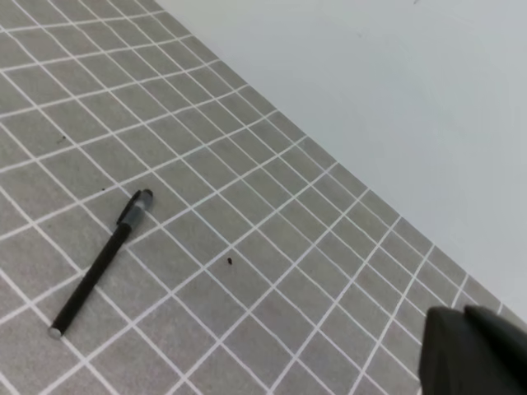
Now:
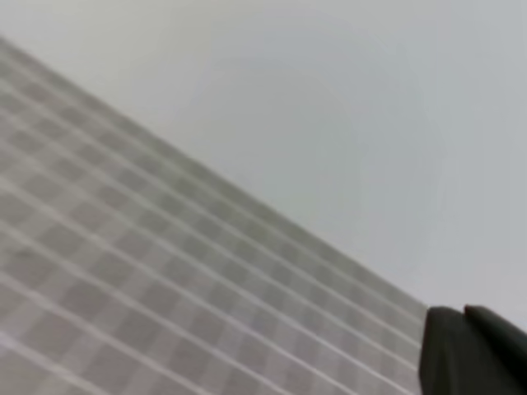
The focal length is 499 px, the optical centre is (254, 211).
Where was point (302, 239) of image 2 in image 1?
[478, 293]
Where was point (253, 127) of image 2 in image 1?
[447, 168]
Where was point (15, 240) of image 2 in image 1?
[218, 241]
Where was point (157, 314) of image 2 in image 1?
[331, 339]
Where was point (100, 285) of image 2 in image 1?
[283, 298]
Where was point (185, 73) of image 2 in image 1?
[387, 106]
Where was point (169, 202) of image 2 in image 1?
[348, 229]
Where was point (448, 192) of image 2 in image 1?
out of view
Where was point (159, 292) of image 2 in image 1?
[334, 317]
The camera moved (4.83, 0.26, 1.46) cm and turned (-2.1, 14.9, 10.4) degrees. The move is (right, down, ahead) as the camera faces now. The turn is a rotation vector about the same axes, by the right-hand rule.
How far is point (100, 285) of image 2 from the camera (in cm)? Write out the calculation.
In image 1: (283, 298)
Lens distortion: small
With the camera's turn undone = (283, 298) rotated by (2.1, -14.9, -10.4) degrees = (167, 286)
Parallax in x = 167 - 100 = 67 px
Pixels from centre = 167 - 254 = -87 px
Depth = (focal length × move right - pixels from centre × move ahead) / parallax = (499 × 4.83 - (-87) × 1.46) / 67 = (2410.17 - (-127.02)) / 67 = 2537.19 / 67 = 37.9 cm
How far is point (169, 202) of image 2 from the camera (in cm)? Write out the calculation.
In image 1: (348, 229)
Lens distortion: small
With the camera's turn undone = (348, 229) rotated by (2.1, -14.9, -10.4) degrees = (218, 205)
Parallax in x = 218 - 169 = 49 px
Pixels from centre = 218 - 254 = -36 px
Depth = (focal length × move right - pixels from centre × move ahead) / parallax = (499 × 4.83 - (-36) × 1.46) / 49 = (2410.17 - (-52.56)) / 49 = 2462.73 / 49 = 50.3 cm
